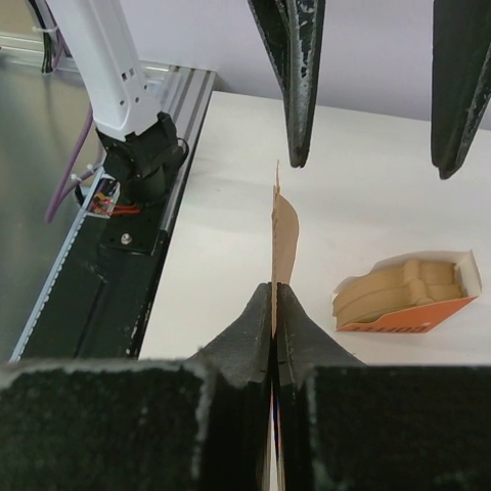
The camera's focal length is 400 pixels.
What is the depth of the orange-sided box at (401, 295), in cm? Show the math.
Actual span ≈ 17.4 cm
Opposite edges: (333, 308), (480, 281)
Span in the image = √((480 − 333)² + (308 − 281)²) = 149 px
Depth = focal length × actual span ÷ span in the image = 400 × 17.4 ÷ 149 = 46.7 cm
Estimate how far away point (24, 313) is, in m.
0.483
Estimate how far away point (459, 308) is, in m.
0.441
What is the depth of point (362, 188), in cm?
64.4
